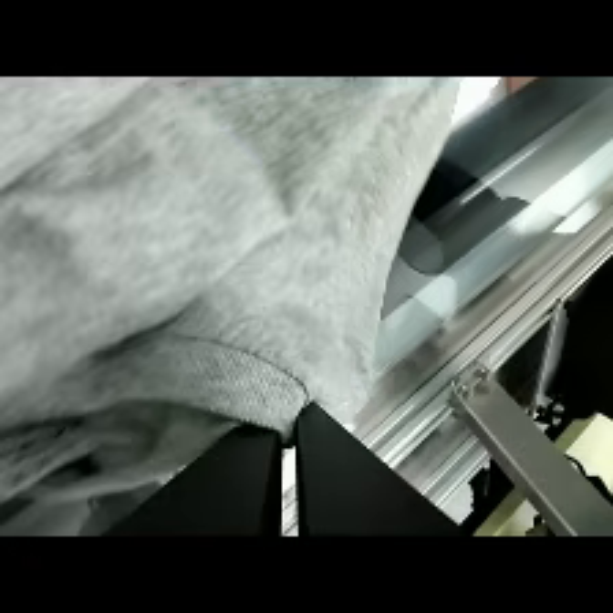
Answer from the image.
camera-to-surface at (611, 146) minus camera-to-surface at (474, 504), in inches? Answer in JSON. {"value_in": -7}
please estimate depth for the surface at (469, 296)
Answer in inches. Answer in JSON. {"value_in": 16}
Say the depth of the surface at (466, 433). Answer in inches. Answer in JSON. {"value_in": 20}
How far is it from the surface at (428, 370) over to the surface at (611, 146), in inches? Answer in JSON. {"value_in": 8}
